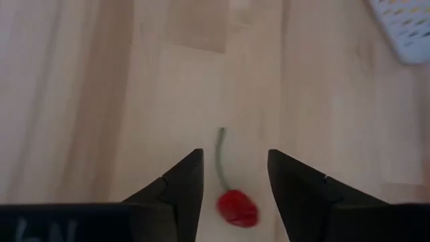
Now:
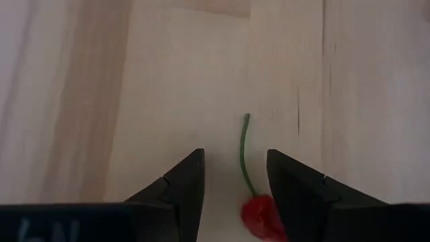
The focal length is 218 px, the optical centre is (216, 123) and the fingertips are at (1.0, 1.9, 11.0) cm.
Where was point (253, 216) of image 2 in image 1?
[226, 206]
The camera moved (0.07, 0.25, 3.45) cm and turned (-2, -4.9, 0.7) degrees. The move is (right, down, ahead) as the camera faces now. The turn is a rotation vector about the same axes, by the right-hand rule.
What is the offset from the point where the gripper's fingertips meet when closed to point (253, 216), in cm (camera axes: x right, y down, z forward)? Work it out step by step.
In image 1: (226, 206)
Lens distortion: small
Corrected for the turn = (226, 206) rotated by (2, 4.9, -0.7) degrees = (246, 198)
Shift in y = 198 − 216 = -18 px
Pixels from centre = 198 − 123 = 75 px
Depth = (focal length × move down − pixels from centre × move ahead) / shift = (218 × 0.25 − 75 × 3.45) / (-18) = (54.5 − 258.75) / (-18) = -204.25 / (-18) = 11.3 cm
Right of the camera = (x − centre x) × depth / focal length = (253 − 216) × 11.3 / 218 = 1.9 cm
Down from the camera = (y − centre y) × depth / focal length = (216 − 123) × 11.3 / 218 = 4.8 cm
From the fingertips = (right, down, depth) − fingertips = (1.9, 4.8, 11.3) − (1.0, 1.9, 11.0) = (0.9, 2.9, 0.3) cm
Is that point where the fingertips would close? no
